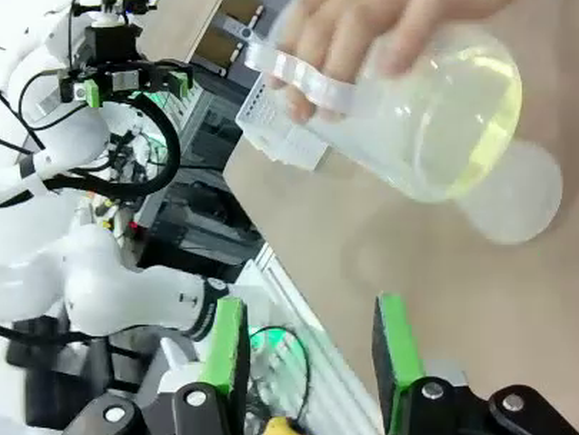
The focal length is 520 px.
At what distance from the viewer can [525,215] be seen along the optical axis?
0.427 meters

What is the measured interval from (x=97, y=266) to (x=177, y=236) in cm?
128.3

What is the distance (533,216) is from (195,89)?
5.444 ft

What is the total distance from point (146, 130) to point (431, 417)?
192.3 cm

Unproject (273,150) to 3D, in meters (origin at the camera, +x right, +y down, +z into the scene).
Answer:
(-0.024, -0.101, 0.783)

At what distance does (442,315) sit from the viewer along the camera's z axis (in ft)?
1.687

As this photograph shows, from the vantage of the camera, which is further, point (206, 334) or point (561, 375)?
point (206, 334)

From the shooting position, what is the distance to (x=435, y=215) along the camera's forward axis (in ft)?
1.863

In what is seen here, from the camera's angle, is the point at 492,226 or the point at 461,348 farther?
the point at 461,348

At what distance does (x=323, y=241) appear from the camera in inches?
28.30

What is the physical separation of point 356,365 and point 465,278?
0.563ft

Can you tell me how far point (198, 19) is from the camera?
5.718 ft

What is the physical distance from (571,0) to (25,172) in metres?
0.772

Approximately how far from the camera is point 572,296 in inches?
15.83

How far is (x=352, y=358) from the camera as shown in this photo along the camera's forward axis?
1.962 ft

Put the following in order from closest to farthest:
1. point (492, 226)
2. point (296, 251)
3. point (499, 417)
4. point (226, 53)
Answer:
point (499, 417), point (492, 226), point (296, 251), point (226, 53)

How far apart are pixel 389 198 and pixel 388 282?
110 mm

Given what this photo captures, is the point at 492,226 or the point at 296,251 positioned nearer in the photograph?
the point at 492,226

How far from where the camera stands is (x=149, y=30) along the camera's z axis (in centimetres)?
252.1

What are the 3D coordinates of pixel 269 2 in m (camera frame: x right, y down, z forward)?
(-0.144, -1.545, 3.500)

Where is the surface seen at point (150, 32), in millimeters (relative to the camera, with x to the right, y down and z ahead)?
(-708, -938, 2452)

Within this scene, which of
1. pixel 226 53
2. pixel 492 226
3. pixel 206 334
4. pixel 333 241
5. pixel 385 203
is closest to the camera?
pixel 492 226

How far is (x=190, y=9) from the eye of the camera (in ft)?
6.179
